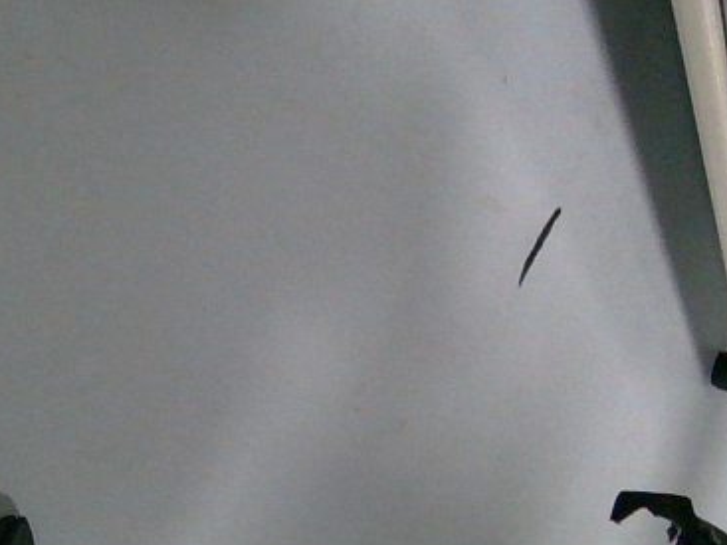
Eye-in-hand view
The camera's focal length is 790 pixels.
Q1. how far between pixel x=563, y=131 and pixel x=189, y=333
[cm]
A1. 11.1 cm

Q2. how far between pixel x=189, y=327 and pixel x=424, y=369
[cm]
A2. 6.4 cm

Q3. how far between pixel x=82, y=167 and pixel x=420, y=100
[cm]
A3. 6.8 cm

Q4. What's the depth to pixel x=189, y=327 (cm)?
A4. 10.8 cm

